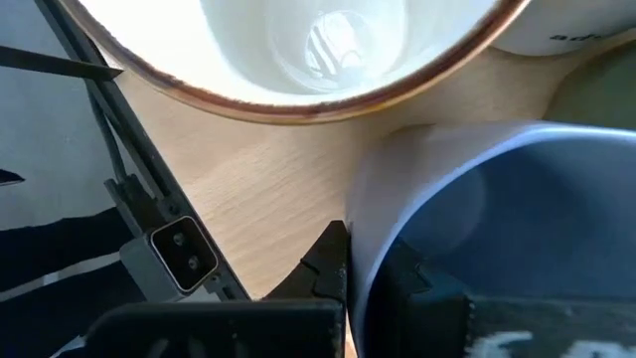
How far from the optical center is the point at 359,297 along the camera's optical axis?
0.071 metres

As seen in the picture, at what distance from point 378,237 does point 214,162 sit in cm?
13.3

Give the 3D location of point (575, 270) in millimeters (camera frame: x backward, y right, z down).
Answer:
(-109, 86, 32)

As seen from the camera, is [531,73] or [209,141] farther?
[209,141]

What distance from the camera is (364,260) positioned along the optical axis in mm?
75

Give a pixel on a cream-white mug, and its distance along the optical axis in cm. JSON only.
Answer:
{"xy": [299, 50], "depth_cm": 16.5}

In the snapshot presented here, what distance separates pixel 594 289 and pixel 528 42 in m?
0.097

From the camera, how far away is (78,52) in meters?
0.228

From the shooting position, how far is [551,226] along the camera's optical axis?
12.0 cm

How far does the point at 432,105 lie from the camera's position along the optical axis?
6.43 inches

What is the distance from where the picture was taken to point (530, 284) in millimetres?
121

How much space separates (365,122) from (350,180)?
0.032m

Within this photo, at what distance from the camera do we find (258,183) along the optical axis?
181 millimetres

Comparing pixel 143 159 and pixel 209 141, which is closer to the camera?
pixel 209 141

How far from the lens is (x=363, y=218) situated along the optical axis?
95mm

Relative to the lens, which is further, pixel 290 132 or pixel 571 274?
pixel 290 132

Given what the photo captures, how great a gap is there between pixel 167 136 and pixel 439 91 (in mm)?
150

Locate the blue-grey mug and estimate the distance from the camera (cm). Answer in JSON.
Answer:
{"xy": [497, 219], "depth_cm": 14.3}

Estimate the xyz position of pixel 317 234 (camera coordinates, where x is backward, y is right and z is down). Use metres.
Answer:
(-0.183, -0.004, 0.031)
